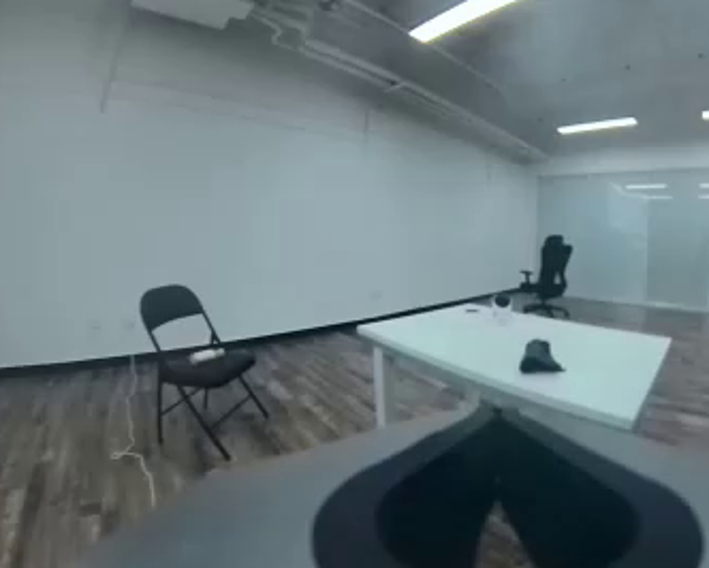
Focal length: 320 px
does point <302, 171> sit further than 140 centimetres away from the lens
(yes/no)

yes

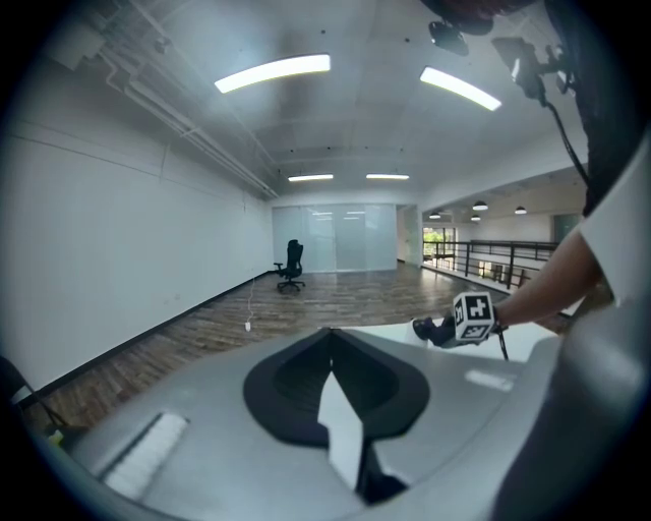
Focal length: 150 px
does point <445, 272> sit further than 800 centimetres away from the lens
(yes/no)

no

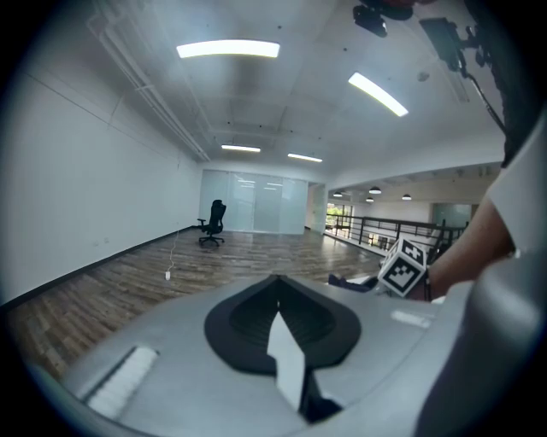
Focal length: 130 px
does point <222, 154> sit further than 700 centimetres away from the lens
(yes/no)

no

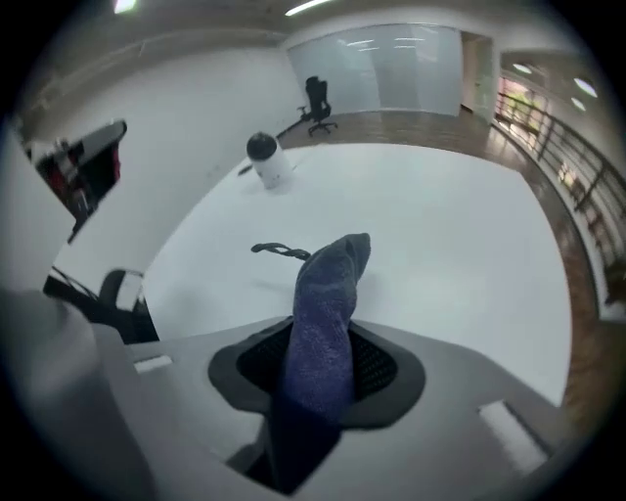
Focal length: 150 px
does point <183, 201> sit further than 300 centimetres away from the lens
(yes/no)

no

